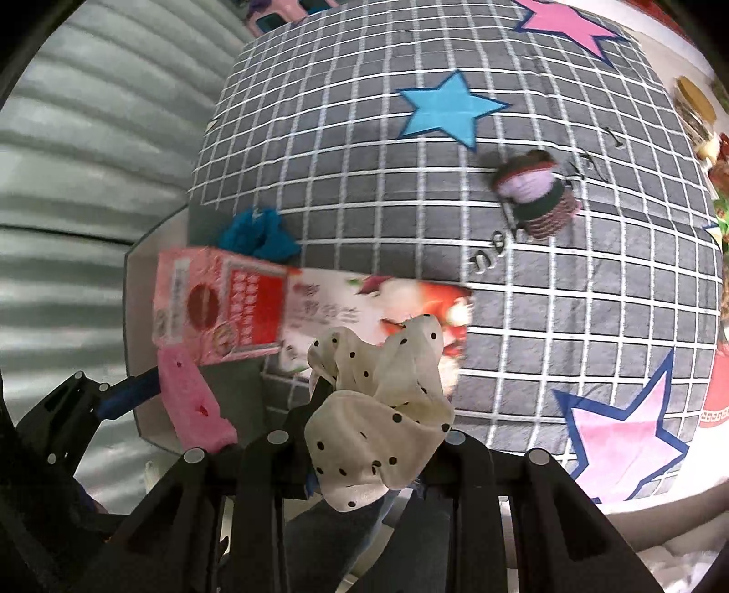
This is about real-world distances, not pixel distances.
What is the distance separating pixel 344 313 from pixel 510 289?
0.485 feet

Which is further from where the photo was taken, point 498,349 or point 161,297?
point 498,349

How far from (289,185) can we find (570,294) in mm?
330

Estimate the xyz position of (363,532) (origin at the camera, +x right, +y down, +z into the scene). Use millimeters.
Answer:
(-7, 387, 379)

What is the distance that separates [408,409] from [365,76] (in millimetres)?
394

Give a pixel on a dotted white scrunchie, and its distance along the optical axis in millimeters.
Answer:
(378, 410), 80 millimeters

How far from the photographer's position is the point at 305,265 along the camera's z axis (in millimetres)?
301

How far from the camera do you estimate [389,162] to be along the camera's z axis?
0.881 ft

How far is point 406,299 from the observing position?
0.196 meters

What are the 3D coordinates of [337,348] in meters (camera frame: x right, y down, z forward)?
(-0.012, 0.015, 0.114)

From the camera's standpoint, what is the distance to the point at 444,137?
0.814 feet

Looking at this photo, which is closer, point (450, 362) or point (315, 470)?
point (315, 470)

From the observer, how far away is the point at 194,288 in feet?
0.521

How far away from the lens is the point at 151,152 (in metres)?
0.619

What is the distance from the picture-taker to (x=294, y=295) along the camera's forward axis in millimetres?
229

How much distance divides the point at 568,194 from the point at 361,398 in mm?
232

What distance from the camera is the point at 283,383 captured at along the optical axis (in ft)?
0.986

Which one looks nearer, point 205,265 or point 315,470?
point 315,470
